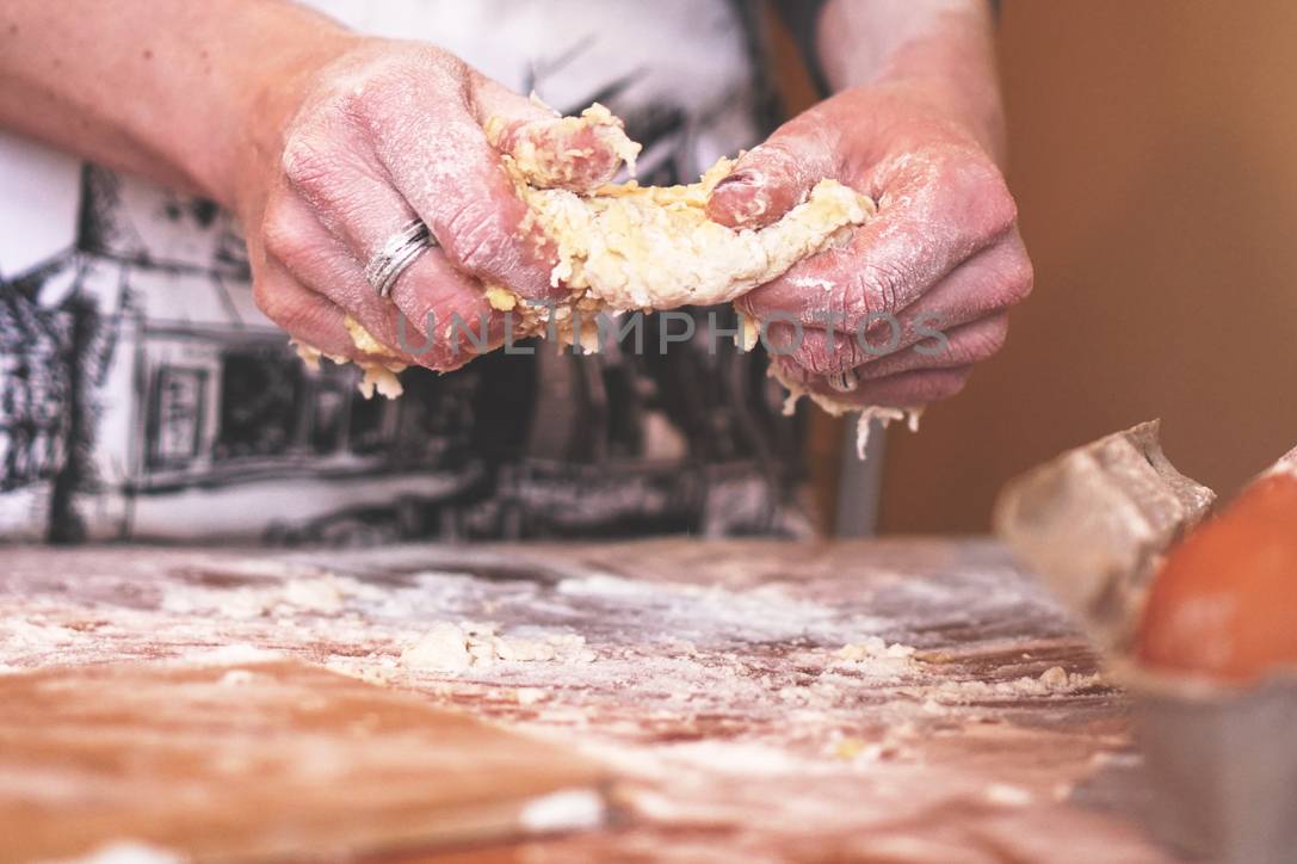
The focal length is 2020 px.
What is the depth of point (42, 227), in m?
0.727
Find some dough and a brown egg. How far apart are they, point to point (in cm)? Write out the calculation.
Dough: at (636, 247), depth ≈ 55.3 cm
Brown egg: at (1262, 600), depth ≈ 38.8 cm
Offset in the image plane ≈ 14.4 cm
Depth offset = 55.3 - 38.8 = 16.5 cm
Total distance = √(offset in the image plane² + depth offset²) = √(14.4² + 16.5²) = 21.9 cm
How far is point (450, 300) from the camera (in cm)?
55.6
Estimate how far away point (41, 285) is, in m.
0.727
